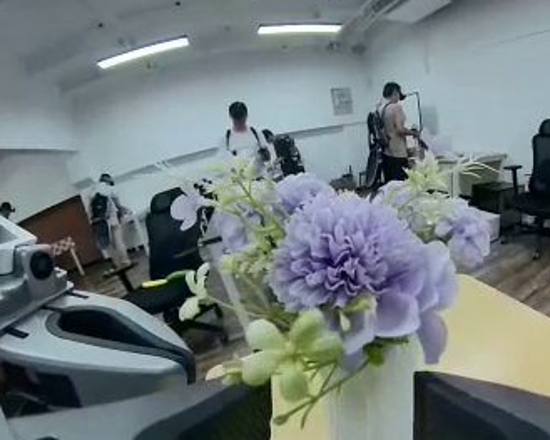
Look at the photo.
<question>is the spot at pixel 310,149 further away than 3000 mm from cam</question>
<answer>yes</answer>
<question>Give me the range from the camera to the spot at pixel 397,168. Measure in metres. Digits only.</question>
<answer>2.928</answer>
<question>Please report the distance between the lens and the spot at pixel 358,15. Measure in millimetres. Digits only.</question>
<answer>3561</answer>
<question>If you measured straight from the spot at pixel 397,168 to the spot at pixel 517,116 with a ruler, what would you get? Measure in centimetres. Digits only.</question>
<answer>175.2</answer>
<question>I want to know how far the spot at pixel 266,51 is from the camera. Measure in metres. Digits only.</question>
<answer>4.873</answer>
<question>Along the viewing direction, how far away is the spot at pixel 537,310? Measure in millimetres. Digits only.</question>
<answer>1014</answer>
